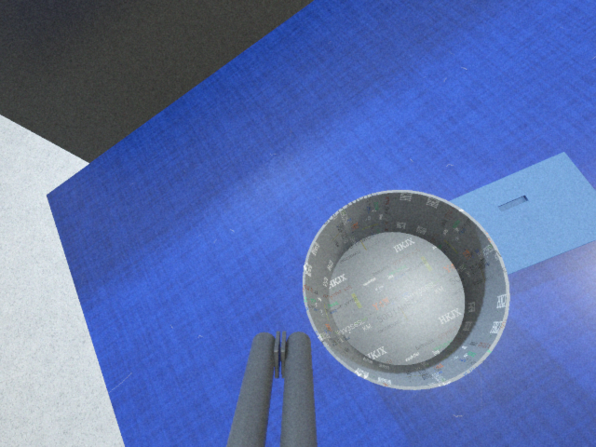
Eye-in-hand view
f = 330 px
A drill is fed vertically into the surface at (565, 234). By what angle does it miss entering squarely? about 0°
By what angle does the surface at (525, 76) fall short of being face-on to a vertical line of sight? about 0°
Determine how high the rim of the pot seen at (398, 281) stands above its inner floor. about 9.7 centimetres
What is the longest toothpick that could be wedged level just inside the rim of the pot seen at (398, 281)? about 11.4 centimetres
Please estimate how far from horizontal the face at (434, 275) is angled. about 0°
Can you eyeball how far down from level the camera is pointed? about 68°
